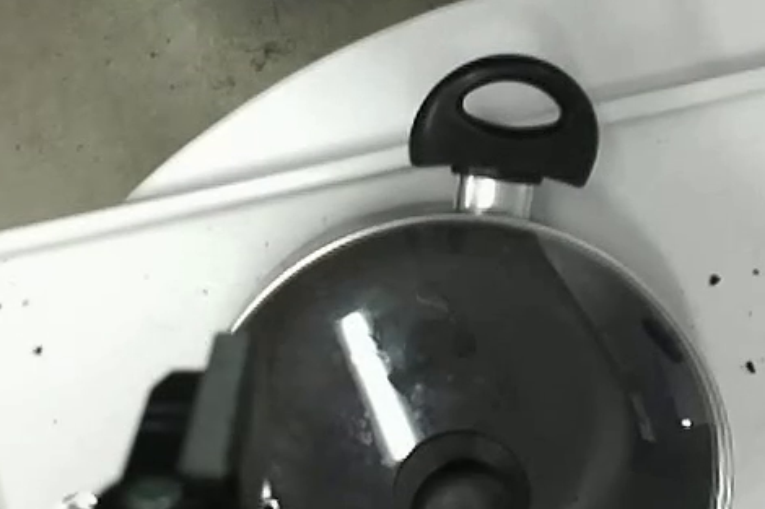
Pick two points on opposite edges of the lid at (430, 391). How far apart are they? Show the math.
Actual span ~ 23.8 cm
Endpoints: (243, 318), (722, 505)
Span in the image = sqrt((722 - 243)**2 + (505 - 318)**2) = 514 px
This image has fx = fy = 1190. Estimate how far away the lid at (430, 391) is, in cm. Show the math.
Depth = focal length * actual span / span in the image = 1190 * 23.8 / 514 = 55.1 cm
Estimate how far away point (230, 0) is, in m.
1.556
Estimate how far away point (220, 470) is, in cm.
12.4
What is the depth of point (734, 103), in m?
0.622
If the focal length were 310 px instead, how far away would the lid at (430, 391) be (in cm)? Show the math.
Depth = focal length * actual span / span in the image = 310 * 23.8 / 514 = 14.4 cm
